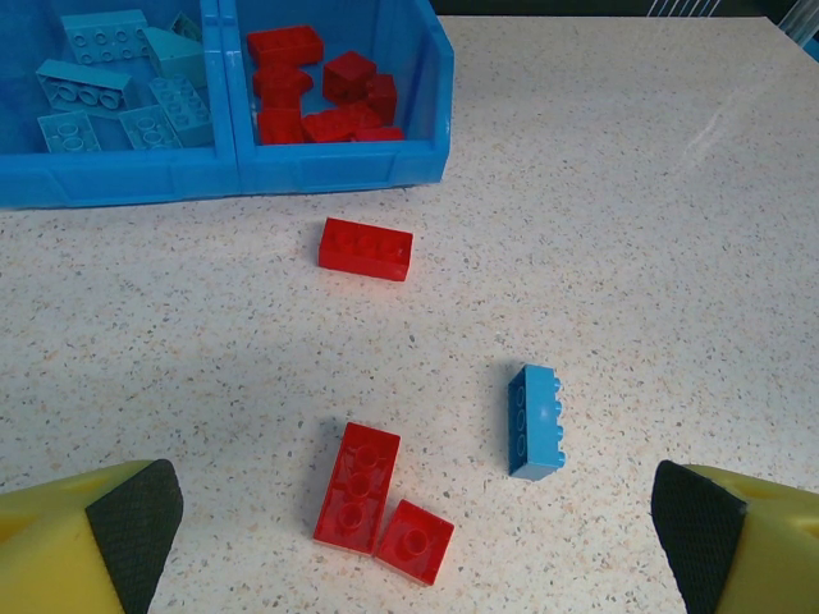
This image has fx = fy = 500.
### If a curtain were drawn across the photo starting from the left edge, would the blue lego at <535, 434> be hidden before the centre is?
no

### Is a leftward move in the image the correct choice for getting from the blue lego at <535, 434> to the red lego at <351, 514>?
yes

